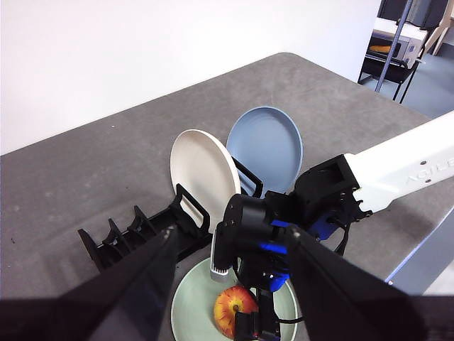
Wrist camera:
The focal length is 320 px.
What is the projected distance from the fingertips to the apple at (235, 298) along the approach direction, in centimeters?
approx. 26.5 cm
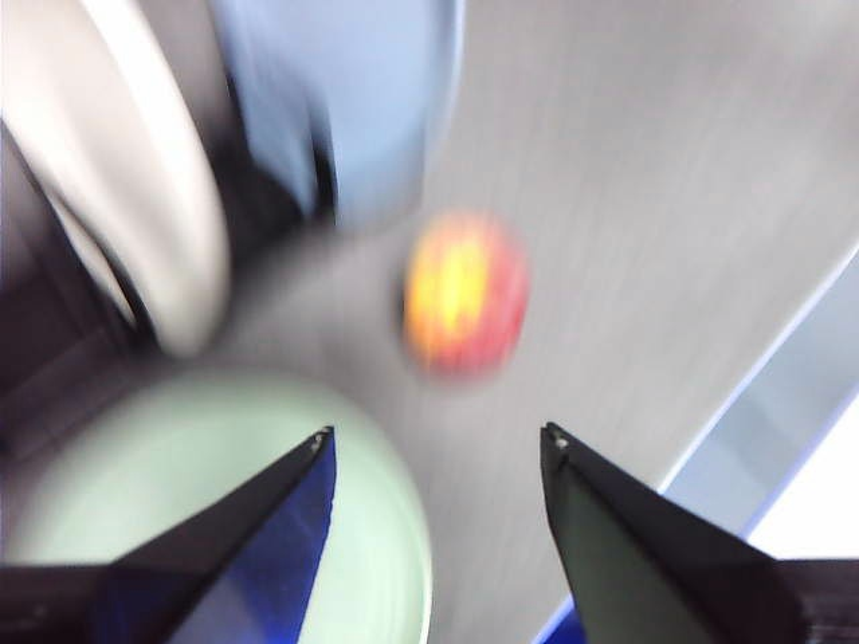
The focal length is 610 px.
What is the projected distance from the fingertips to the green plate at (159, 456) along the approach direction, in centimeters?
approx. 17.6 cm
